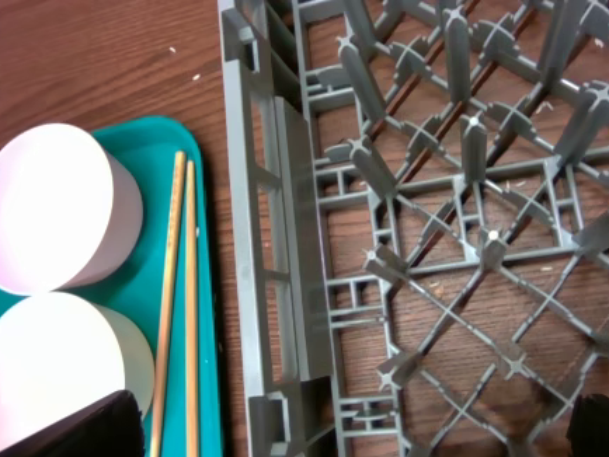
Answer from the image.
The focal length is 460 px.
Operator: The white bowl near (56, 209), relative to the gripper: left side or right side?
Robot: With the gripper as reference, the white bowl near (56, 209) sits to the left.
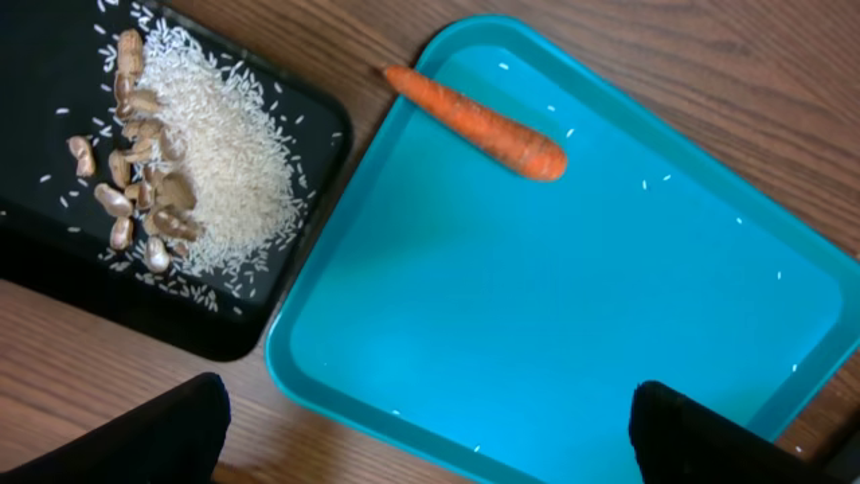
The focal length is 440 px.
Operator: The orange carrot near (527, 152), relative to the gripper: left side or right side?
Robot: With the gripper as reference, the orange carrot near (527, 152) sits to the right.
